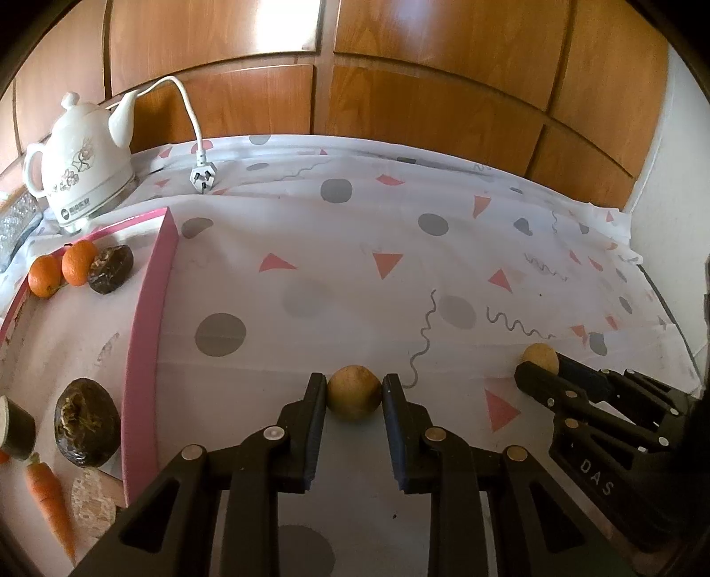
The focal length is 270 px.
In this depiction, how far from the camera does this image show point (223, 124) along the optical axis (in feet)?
1.020

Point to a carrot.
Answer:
(51,502)

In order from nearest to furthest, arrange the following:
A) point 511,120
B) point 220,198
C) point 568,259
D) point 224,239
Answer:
point 224,239 → point 220,198 → point 568,259 → point 511,120

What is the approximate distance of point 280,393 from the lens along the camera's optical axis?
124 mm

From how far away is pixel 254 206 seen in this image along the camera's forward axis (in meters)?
0.219

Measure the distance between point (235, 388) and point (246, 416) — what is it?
0.016m

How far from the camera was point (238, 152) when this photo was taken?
1.037 ft

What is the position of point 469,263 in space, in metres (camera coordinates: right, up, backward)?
(0.102, 0.039, -0.220)

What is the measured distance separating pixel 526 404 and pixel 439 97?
40.9 cm

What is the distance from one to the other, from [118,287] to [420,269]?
0.237m

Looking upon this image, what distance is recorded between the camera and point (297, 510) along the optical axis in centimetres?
8.8

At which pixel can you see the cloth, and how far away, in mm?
[311,275], 182 mm

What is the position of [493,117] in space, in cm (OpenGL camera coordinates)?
(22.7, 30.7, -31.4)

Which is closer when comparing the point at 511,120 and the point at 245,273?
the point at 245,273

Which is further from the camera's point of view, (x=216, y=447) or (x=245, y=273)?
(x=245, y=273)

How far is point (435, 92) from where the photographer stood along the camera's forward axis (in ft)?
0.966

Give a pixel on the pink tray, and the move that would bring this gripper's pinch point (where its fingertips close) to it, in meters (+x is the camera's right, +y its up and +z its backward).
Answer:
(149,337), offset (-0.108, 0.019, 0.016)

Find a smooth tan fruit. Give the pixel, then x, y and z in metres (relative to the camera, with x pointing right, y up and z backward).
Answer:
(354, 392), at (0.001, -0.035, -0.111)

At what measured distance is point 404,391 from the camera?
0.135 metres

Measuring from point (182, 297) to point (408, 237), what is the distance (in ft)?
0.612

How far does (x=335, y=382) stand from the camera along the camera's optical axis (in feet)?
0.376
